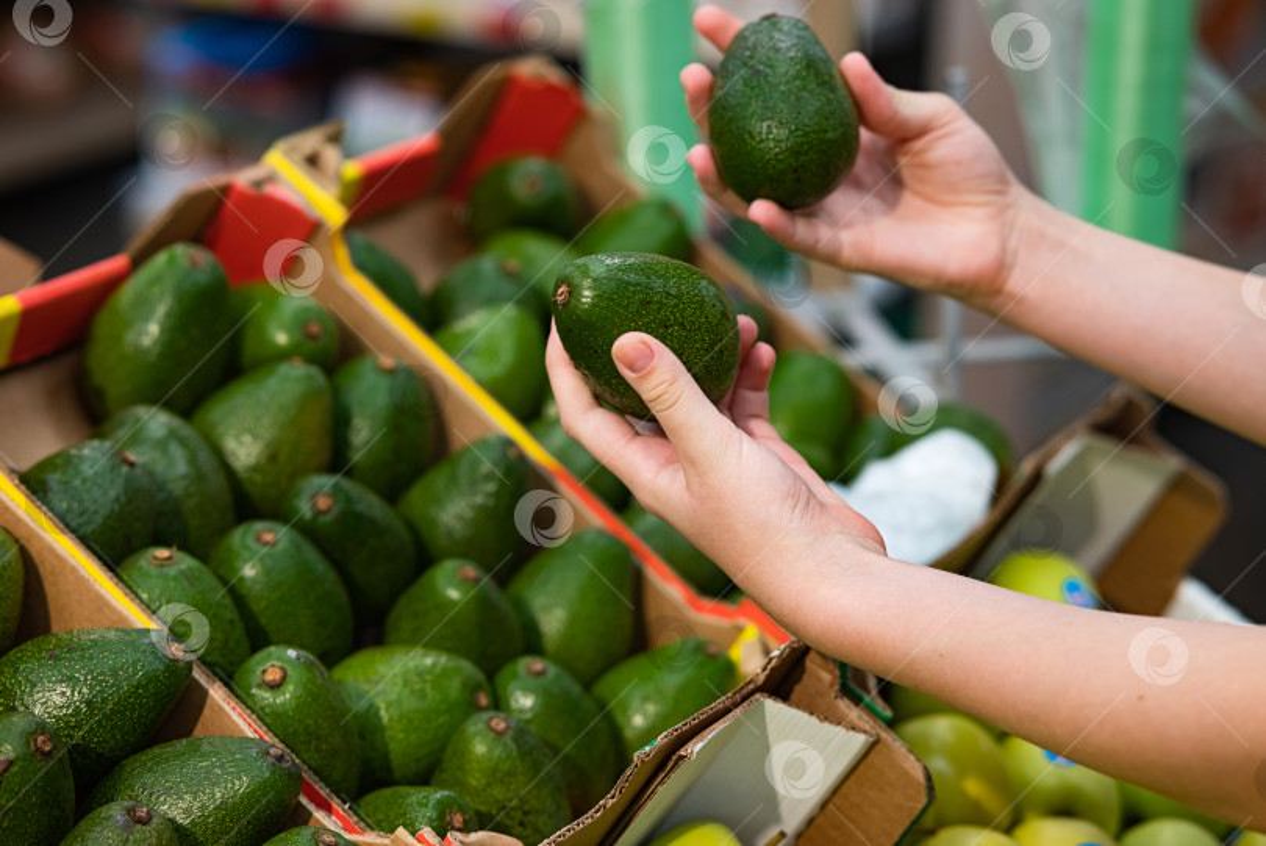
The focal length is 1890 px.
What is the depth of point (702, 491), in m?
0.767
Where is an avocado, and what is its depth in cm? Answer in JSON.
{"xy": [782, 114], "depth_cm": 89.5}
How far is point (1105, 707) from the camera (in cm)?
70.4
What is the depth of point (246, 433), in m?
0.954
